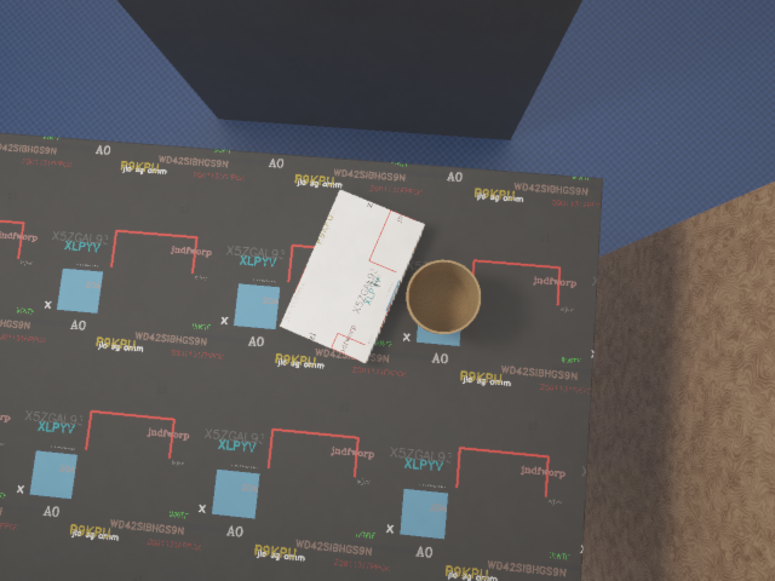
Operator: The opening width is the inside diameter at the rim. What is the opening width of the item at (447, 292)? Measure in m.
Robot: 0.078
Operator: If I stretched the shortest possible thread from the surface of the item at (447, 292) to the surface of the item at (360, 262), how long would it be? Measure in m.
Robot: 0.013
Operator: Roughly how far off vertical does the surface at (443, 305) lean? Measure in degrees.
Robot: 90
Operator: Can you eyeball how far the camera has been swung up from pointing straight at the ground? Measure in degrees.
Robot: 6
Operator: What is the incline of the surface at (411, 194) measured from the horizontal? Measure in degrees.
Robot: 0
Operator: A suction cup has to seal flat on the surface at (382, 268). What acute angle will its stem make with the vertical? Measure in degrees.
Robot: 0
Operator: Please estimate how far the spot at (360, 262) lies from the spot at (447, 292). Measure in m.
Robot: 0.115
